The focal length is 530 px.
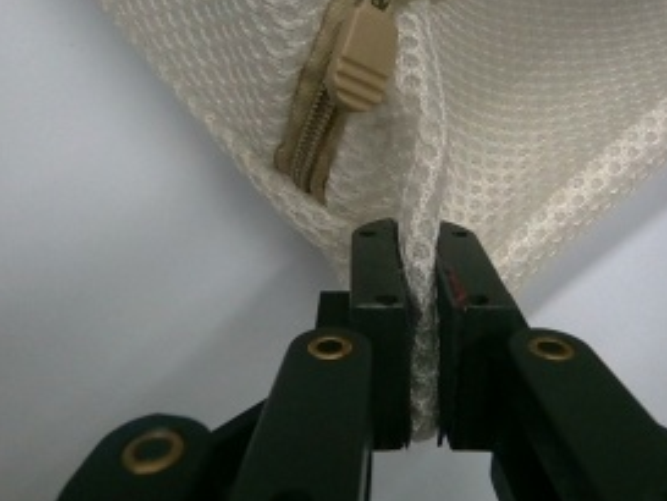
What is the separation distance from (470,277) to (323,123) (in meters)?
0.04

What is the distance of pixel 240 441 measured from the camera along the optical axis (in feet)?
0.22

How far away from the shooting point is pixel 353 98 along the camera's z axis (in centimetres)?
9.2

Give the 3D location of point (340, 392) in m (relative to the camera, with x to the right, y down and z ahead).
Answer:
(0.001, 0.016, 0.061)

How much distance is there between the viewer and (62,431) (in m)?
0.12

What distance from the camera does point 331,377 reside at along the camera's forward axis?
0.06 m

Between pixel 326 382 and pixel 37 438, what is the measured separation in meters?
0.09

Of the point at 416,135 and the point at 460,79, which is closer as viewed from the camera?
the point at 416,135

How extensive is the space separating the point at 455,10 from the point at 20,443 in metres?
0.16

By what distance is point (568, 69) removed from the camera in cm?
15.2

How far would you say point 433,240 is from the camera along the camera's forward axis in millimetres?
90

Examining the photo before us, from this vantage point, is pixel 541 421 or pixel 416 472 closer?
pixel 541 421

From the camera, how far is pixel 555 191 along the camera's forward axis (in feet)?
0.38

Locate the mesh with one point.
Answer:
[594, 81]

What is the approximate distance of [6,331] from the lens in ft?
0.42

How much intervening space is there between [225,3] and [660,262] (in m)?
0.13

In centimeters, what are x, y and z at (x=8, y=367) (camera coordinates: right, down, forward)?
(-7.5, 2.7, 12.6)

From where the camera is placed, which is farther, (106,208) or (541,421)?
(106,208)
